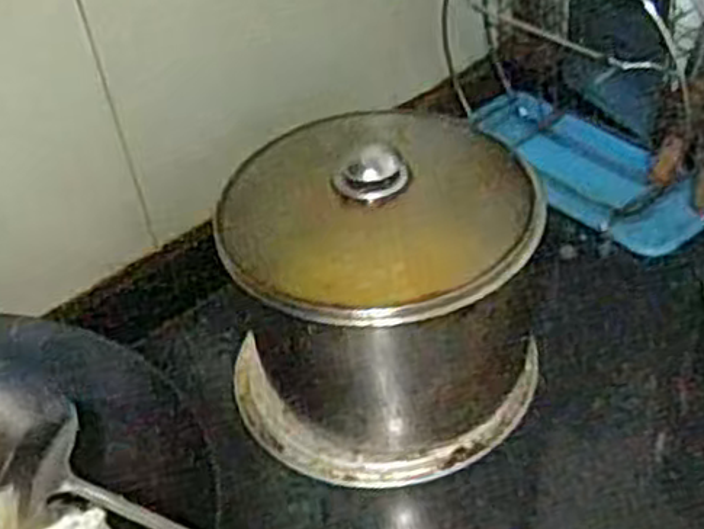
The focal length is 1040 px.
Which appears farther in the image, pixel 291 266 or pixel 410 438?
pixel 410 438

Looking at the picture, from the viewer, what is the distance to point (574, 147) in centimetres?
100.8

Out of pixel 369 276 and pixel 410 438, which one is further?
pixel 410 438

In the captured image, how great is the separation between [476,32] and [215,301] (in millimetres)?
386

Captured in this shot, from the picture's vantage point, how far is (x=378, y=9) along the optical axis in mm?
960

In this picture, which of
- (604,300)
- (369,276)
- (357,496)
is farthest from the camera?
(604,300)

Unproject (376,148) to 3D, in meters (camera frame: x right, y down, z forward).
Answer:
(0.018, -0.082, 0.736)

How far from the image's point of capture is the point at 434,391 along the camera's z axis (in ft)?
2.454

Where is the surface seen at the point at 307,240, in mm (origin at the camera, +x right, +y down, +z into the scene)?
(-30, -16, 705)

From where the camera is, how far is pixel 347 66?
3.222 feet

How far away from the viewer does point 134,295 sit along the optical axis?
78.3cm

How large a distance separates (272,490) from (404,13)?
456mm

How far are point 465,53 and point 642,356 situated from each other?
33.4 cm

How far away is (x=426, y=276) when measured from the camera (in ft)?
2.282

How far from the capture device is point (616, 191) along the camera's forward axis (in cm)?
93.6

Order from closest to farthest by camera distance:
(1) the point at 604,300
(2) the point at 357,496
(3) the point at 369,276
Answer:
1. (3) the point at 369,276
2. (2) the point at 357,496
3. (1) the point at 604,300

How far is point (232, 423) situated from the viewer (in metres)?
0.782

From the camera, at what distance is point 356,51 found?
977 millimetres

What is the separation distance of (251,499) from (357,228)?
0.218m

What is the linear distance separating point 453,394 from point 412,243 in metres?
0.119

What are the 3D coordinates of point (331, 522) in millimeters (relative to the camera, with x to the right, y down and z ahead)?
(-15, 191, 771)

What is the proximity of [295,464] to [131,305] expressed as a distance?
0.557 feet

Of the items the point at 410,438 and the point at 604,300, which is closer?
the point at 410,438
